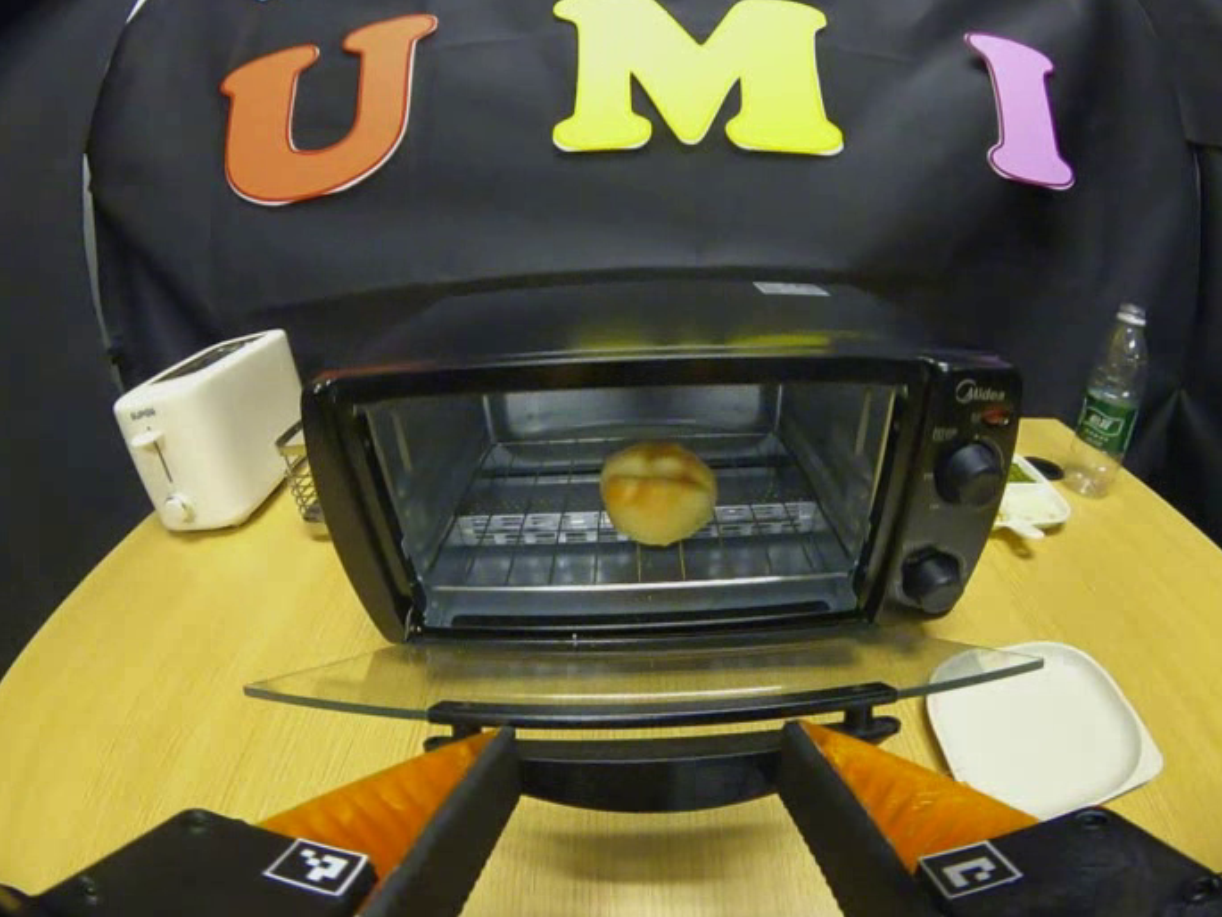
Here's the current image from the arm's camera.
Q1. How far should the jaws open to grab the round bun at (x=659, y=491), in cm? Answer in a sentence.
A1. A gripper closing on the round bun at (x=659, y=491) needs an opening of about 6.0 cm.

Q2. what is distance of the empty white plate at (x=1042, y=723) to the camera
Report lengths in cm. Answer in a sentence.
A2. The z-distance from the camera to the empty white plate at (x=1042, y=723) is 23.7 cm.

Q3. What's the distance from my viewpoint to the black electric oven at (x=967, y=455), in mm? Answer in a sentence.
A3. The range from the camera to the black electric oven at (x=967, y=455) is 225 mm.

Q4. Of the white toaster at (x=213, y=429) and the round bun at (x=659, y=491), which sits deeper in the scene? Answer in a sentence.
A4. Of the white toaster at (x=213, y=429) and the round bun at (x=659, y=491), the more distant from the viewpoint is the white toaster.

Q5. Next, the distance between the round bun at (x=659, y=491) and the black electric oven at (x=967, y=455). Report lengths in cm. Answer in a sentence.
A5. The round bun at (x=659, y=491) and the black electric oven at (x=967, y=455) sit about 15.4 cm from each other.

